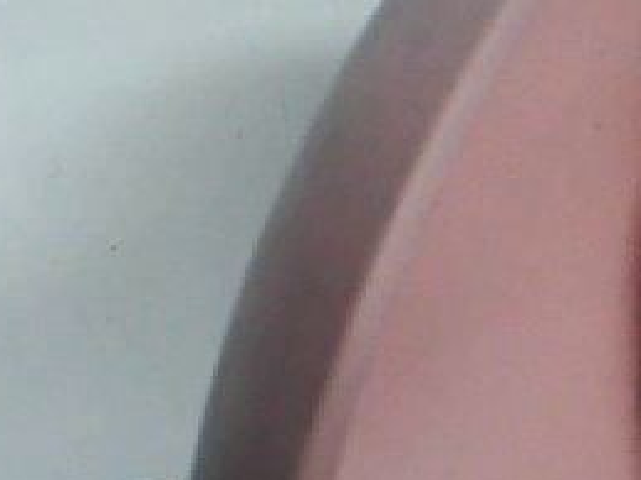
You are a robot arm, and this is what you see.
> closer to camera: the surface at 120,18 or the surface at 439,102?
the surface at 439,102
> closer to camera: the surface at 134,458 or the surface at 627,278?
the surface at 627,278
> How far does the surface at 18,261 lie from the point of view of this shot (cm)?
around 28.2 cm
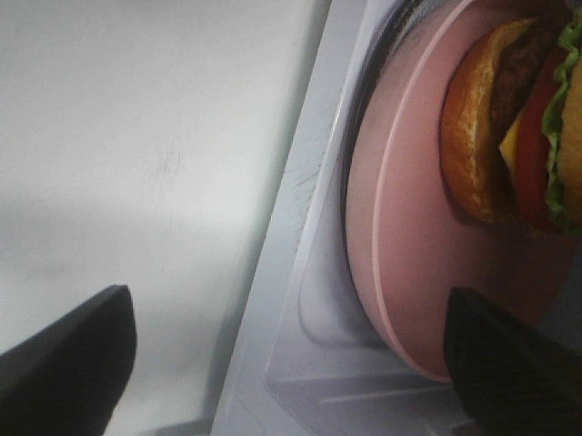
> closer to camera: the surface at 4,98 or the surface at 463,31?
the surface at 4,98
> How far does the surface at 568,14 lie from the point of view of this shot (cm)?
around 21.3 cm
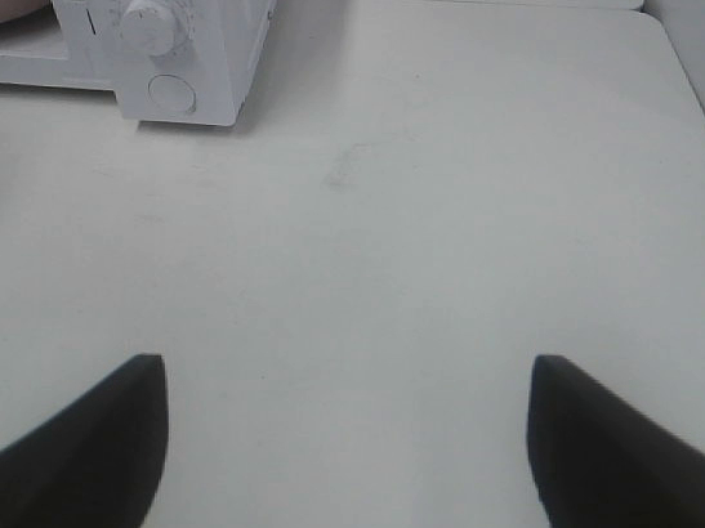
> closer to camera: the surface at 138,242 or the surface at 103,515?
the surface at 103,515
> How far does the surface at 645,338 lie from the point of view of this shot (cm)?
around 41.7 cm
